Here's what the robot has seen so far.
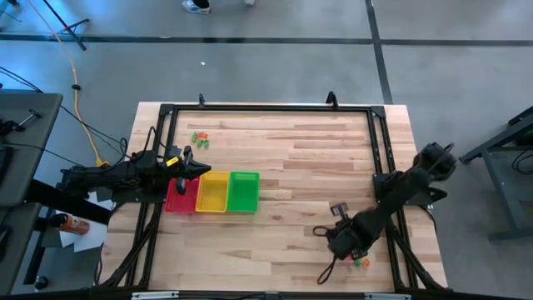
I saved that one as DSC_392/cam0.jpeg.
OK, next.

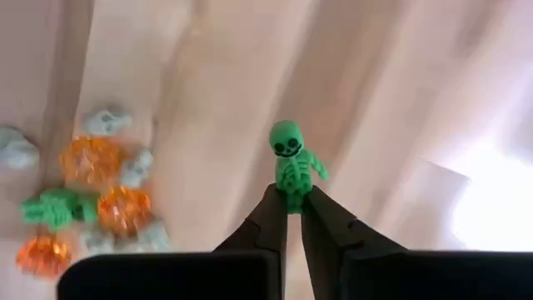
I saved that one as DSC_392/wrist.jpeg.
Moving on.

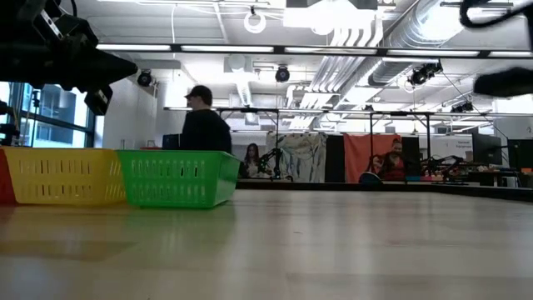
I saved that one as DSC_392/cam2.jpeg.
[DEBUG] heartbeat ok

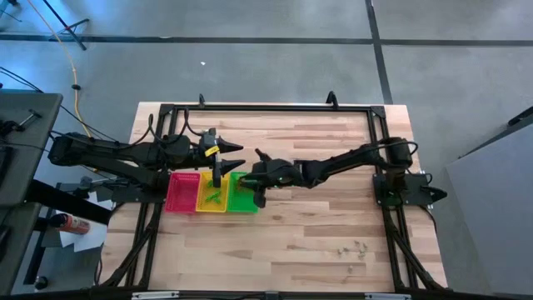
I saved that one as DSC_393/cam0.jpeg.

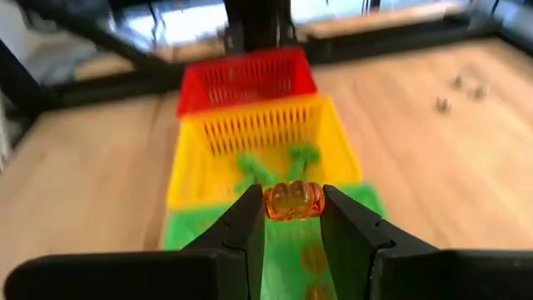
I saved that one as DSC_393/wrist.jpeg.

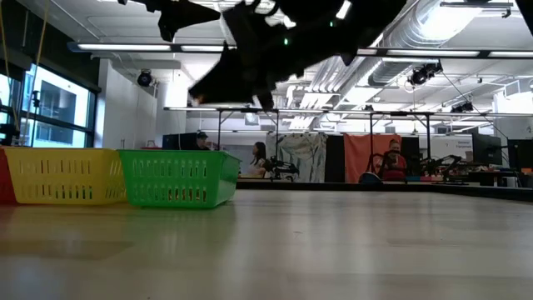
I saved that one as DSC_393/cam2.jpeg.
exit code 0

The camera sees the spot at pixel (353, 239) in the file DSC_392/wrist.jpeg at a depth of 6.3 cm.
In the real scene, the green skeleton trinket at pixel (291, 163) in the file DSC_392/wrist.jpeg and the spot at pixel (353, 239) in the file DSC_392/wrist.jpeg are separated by 4.2 cm, point to point.
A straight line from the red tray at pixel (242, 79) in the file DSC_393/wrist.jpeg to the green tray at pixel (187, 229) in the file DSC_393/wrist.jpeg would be 23.1 cm long.
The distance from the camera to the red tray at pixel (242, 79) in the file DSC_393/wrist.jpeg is 37.0 cm.
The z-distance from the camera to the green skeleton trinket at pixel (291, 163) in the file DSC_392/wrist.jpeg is 10.0 cm.
